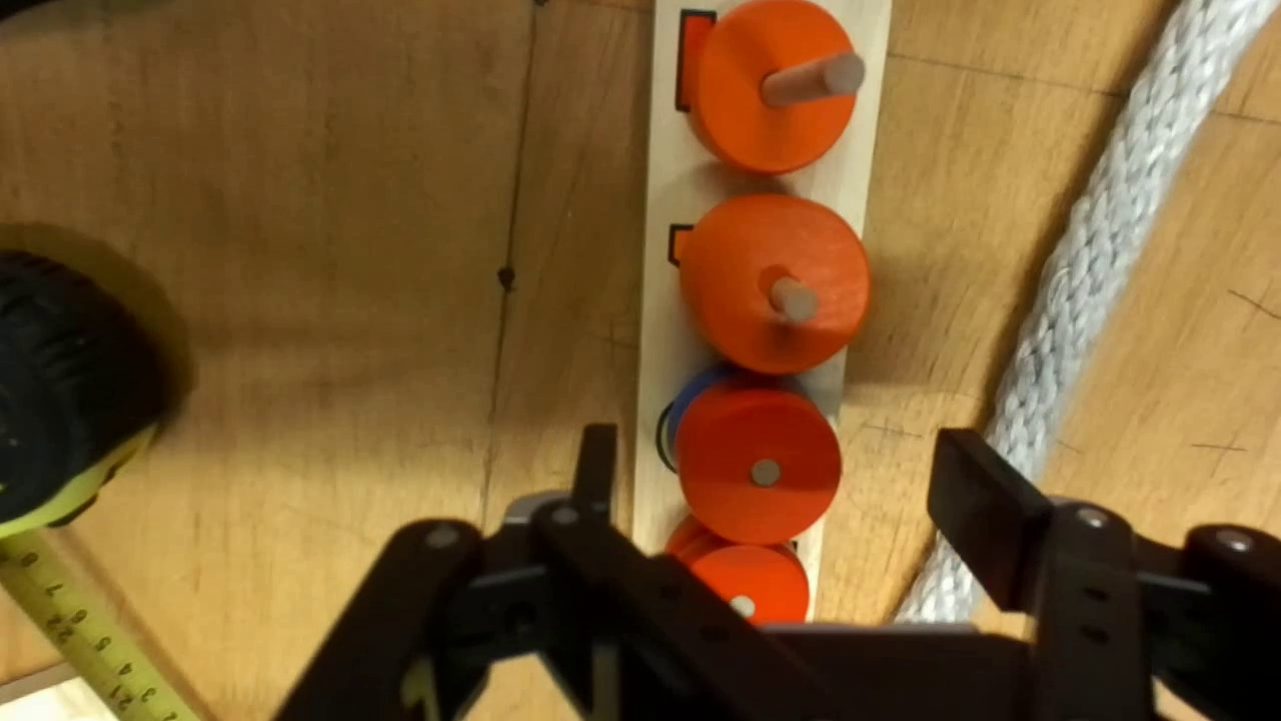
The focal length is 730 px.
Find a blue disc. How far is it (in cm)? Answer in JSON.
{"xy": [688, 397], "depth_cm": 18.0}
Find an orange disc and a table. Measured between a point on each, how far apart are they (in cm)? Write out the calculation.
Orange disc: at (751, 436), depth ~ 15.9 cm
Table: at (330, 201), depth ~ 17.7 cm
Difference across the image ~ 11.3 cm
Depth difference = 17.7 - 15.9 = 1.8 cm
Straight-line distance = sqrt(difference across the image**2 + depth difference**2) = sqrt(11.3**2 + 1.8**2) = 11.4 cm
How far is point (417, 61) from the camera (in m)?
0.169
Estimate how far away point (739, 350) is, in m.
0.155
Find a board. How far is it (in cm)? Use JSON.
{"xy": [661, 351], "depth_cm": 18.7}
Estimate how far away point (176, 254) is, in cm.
17.9
